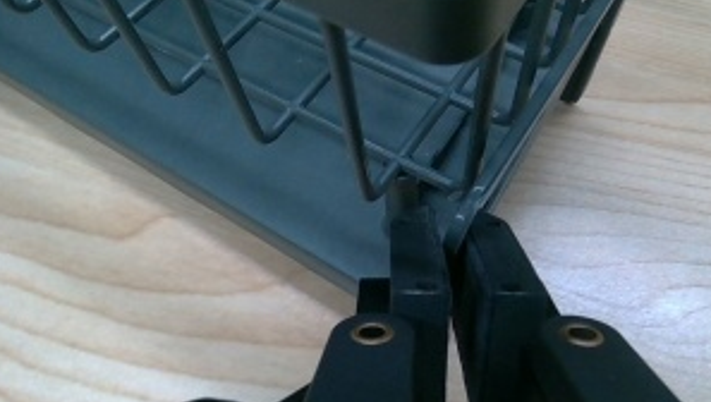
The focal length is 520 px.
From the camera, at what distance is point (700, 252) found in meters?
0.139

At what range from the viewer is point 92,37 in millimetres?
192

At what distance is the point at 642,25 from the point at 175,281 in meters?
0.178

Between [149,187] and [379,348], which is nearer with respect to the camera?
[379,348]

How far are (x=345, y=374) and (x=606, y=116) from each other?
0.139 meters

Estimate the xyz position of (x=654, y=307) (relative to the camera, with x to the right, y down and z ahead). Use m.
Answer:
(0.082, 0.029, 0.134)

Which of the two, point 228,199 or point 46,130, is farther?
point 46,130

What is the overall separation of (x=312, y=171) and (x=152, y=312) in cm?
6.3

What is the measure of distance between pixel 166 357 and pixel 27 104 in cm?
11.5

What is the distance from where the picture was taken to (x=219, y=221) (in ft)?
0.547

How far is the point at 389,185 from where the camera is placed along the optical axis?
12.7 cm

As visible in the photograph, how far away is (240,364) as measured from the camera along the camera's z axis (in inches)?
5.71

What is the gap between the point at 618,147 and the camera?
157 mm

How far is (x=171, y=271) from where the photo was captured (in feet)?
0.530

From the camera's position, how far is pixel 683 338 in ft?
0.424

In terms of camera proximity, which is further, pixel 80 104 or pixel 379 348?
pixel 80 104

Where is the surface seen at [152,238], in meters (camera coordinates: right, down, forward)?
(-0.063, 0.012, 0.168)

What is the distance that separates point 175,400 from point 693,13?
21.0 centimetres

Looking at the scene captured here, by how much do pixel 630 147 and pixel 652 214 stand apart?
23 mm

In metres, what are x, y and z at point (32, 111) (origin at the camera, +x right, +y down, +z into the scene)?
(-0.115, -0.032, 0.199)

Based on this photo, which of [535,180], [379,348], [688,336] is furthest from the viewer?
[535,180]

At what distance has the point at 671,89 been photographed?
16.4cm

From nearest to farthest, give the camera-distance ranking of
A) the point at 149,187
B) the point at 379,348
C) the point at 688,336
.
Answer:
1. the point at 379,348
2. the point at 688,336
3. the point at 149,187
